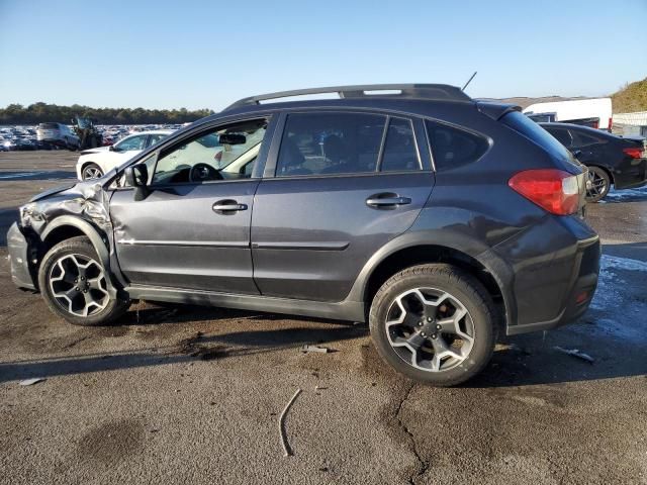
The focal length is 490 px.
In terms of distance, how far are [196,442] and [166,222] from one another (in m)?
1.69

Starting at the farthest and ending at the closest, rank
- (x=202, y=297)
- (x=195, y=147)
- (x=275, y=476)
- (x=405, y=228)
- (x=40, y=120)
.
(x=40, y=120) > (x=195, y=147) > (x=202, y=297) > (x=405, y=228) > (x=275, y=476)

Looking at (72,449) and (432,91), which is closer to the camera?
(72,449)

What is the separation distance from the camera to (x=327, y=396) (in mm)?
3105

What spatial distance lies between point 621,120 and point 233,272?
2544 cm

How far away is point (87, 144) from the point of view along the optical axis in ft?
106

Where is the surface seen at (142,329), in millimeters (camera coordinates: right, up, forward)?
(-1536, -740, 4172)

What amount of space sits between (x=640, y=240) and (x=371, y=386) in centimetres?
529

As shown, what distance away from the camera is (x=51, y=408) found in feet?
9.96

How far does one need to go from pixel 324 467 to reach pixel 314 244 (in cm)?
140

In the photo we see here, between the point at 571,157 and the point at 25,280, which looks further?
the point at 25,280

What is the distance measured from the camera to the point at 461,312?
10.0 ft

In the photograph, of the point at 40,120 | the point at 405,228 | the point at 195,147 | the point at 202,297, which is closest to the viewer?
the point at 405,228

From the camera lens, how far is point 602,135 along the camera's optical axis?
9.70 metres

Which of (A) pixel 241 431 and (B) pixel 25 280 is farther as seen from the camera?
(B) pixel 25 280

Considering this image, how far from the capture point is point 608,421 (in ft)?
9.07

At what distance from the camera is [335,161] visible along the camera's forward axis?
3367 millimetres

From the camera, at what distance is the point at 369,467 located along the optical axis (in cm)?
244

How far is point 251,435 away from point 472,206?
6.05ft

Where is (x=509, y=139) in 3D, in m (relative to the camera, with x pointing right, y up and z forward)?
(1.15, 0.63, 3.04)

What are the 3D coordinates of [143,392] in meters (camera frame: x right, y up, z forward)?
(-1.16, -0.97, 3.17)

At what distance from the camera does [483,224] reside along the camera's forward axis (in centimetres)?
296

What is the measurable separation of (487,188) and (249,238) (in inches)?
63.8
